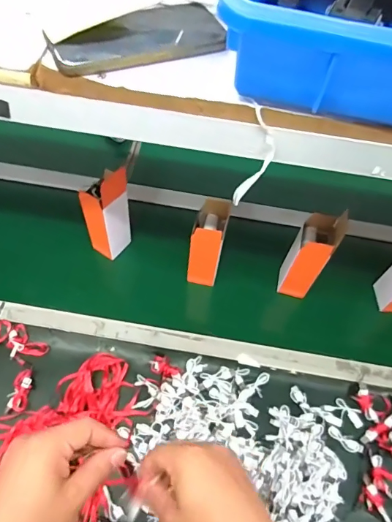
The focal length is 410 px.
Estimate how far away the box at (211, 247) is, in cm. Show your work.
Edge pixels: (216, 198), (197, 284)
Real span parallel to the image plane ≈ 17.1 cm
Span in the image = √((216 - 197)² + (284 - 198)²) = 88 px
Depth = focal length · real span / span in the image = 410 · 17.1 / 88 = 79.7 cm
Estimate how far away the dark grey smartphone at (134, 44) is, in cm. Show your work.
Edge pixels: (51, 53), (220, 22)
Real span parallel to the image plane ≈ 15.7 cm
Span in the image = √((220 - 51)² + (53 - 22)²) = 172 px
Depth = focal length · real span / span in the image = 410 · 15.7 / 172 = 37.4 cm
